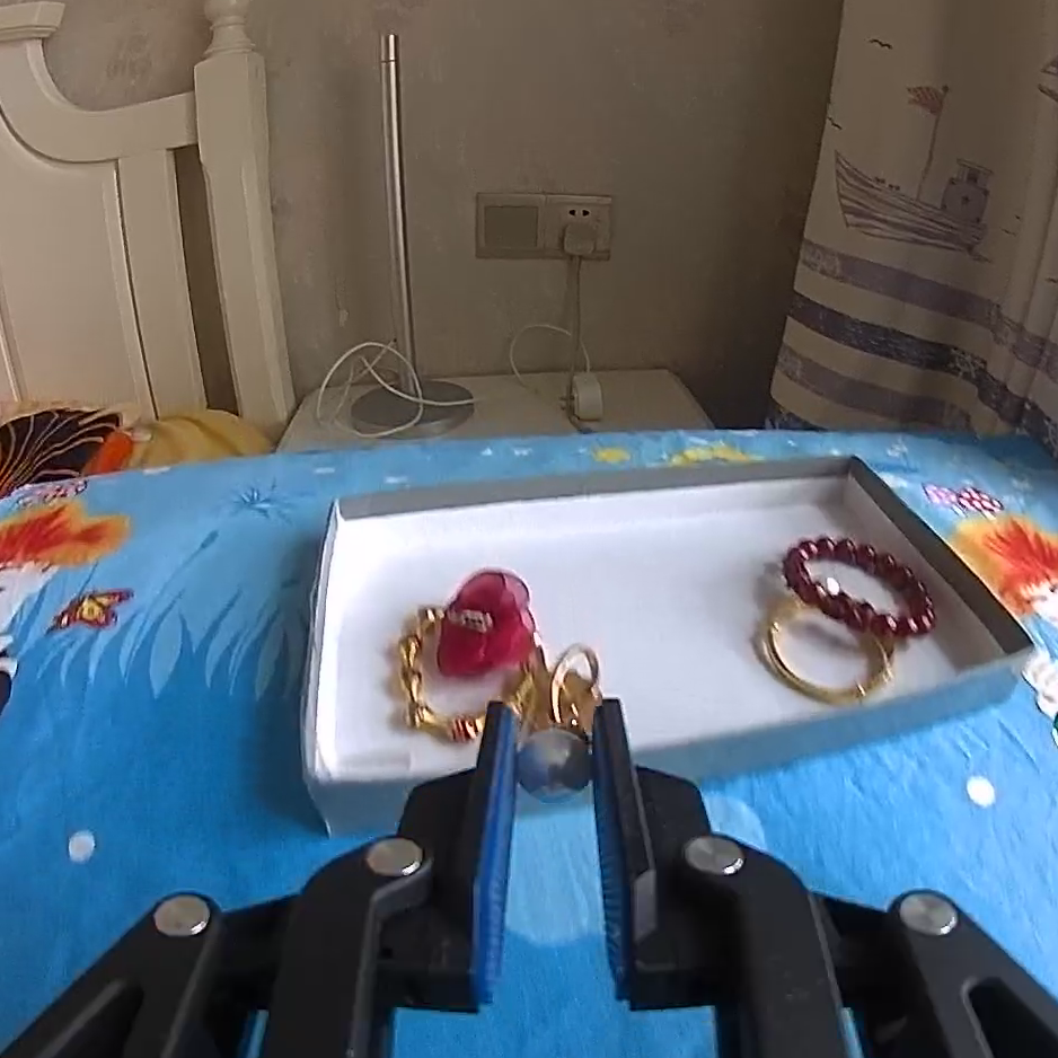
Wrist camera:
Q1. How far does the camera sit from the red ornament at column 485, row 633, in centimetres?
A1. 26.2 cm

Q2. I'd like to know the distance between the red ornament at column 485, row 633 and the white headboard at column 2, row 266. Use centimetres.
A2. 94.3 cm

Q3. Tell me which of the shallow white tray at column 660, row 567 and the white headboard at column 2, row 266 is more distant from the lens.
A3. The white headboard

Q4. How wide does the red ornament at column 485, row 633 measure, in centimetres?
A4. 3.7 cm

